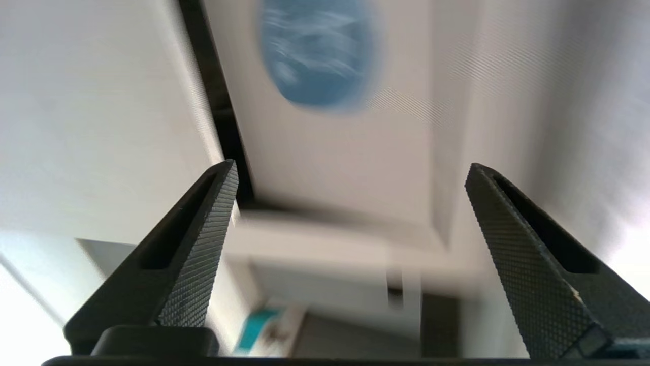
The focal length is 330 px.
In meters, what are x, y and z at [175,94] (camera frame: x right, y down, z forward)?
(-0.115, -0.071, 0.251)

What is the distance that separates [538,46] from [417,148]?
86 mm

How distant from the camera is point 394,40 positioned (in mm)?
188

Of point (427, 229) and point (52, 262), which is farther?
point (52, 262)

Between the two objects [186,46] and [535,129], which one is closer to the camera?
[535,129]

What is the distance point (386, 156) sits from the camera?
9.28 inches

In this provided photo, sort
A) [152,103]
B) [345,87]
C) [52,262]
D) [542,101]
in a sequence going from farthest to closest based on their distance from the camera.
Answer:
1. [52,262]
2. [152,103]
3. [345,87]
4. [542,101]

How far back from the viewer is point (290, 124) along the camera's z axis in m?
0.250

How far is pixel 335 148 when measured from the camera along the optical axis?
24.8 cm

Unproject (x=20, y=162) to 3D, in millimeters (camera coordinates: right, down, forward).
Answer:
(-337, -27, 359)

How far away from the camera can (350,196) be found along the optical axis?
0.270 m

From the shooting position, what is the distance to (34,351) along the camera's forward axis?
1.995ft

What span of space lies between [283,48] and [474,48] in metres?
0.116

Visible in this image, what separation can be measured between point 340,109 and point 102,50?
0.185 metres

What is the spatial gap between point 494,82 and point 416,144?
6.0 centimetres

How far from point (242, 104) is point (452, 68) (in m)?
0.152

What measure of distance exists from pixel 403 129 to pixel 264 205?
15.3 cm

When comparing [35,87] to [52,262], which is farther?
[52,262]

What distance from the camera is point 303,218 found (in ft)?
0.993

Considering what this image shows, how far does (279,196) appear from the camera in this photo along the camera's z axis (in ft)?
0.979

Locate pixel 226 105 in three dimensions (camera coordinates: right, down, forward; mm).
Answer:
(-78, -64, 259)

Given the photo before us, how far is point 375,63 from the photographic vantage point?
199 millimetres

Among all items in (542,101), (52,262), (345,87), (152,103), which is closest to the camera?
(542,101)
